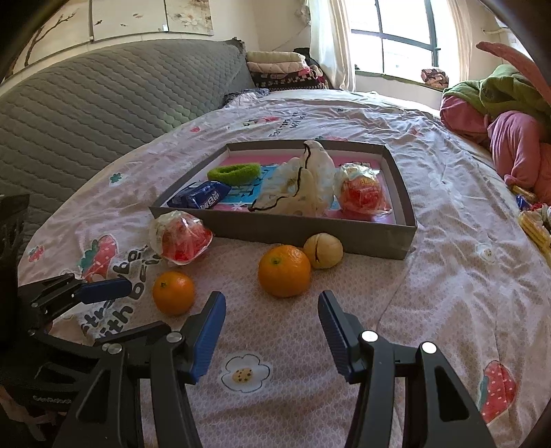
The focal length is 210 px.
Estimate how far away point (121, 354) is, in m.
0.06
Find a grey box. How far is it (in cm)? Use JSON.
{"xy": [403, 192], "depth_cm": 19.7}
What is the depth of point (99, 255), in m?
0.22
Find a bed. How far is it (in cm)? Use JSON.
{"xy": [447, 165], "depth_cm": 30.2}
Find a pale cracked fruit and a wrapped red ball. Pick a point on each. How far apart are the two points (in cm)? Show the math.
Pale cracked fruit: at (322, 255), depth ≈ 15.8 cm
Wrapped red ball: at (362, 191), depth ≈ 17.8 cm
Gap in the image plane ≈ 7.1 cm
Depth gap = 17.8 - 15.8 = 2.0 cm
Distance = sqrt(gap in the image plane^2 + depth gap^2) = sqrt(7.1^2 + 2.0^2) = 7.4 cm
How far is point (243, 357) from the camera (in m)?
0.13
